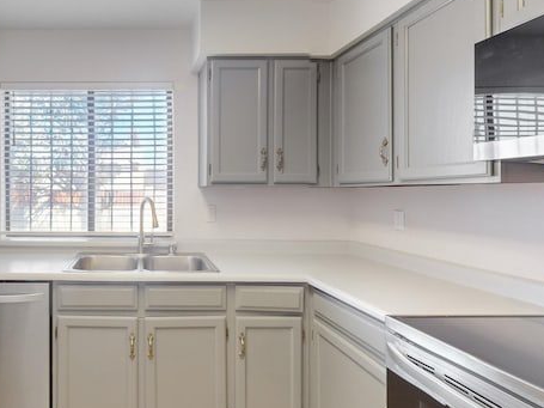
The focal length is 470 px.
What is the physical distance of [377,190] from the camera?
277 cm

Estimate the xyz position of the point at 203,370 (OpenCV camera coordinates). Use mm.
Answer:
(-331, 800, 2257)

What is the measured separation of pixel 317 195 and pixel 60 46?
190 centimetres

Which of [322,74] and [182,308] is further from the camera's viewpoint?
[322,74]

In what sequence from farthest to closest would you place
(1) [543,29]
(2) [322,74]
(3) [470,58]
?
(2) [322,74], (3) [470,58], (1) [543,29]

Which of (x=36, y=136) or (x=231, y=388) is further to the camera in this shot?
(x=36, y=136)

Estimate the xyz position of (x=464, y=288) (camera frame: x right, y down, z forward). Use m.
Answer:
(0.77, 0.34, 1.96)

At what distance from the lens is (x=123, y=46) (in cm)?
294

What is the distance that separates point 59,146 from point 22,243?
2.15ft

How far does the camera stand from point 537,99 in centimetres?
117

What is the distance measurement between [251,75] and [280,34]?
0.28m

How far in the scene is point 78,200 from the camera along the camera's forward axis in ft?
9.71

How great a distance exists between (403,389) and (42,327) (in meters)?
1.66

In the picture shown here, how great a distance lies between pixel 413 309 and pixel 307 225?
1.49m

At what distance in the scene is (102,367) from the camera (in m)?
2.21

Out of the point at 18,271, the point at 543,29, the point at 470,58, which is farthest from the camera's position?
the point at 18,271

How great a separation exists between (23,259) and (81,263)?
32 cm

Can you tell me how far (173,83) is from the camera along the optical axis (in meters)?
2.98

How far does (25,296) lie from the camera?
2.15 meters

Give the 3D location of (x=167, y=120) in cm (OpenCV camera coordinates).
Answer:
(-68, -55, 302)

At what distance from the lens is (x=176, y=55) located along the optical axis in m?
2.98

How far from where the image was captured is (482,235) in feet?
6.42

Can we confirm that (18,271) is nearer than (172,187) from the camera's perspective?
Yes
